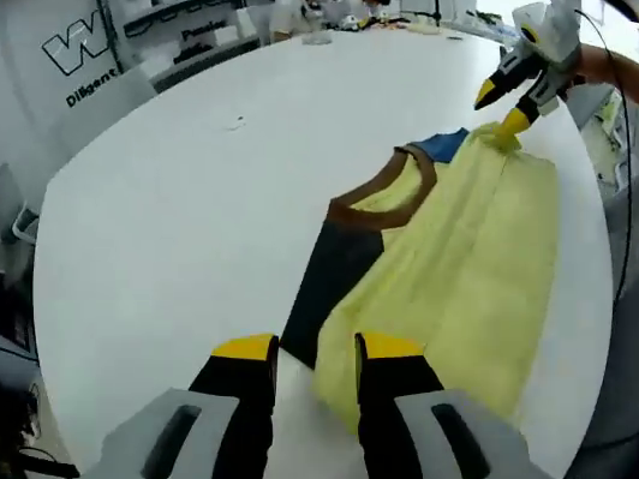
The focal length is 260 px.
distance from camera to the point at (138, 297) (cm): 19.6
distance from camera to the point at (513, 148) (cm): 25.0
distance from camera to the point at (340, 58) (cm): 57.8
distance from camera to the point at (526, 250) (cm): 18.0
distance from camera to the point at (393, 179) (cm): 24.5
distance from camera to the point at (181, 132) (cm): 39.4
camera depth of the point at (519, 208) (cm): 20.9
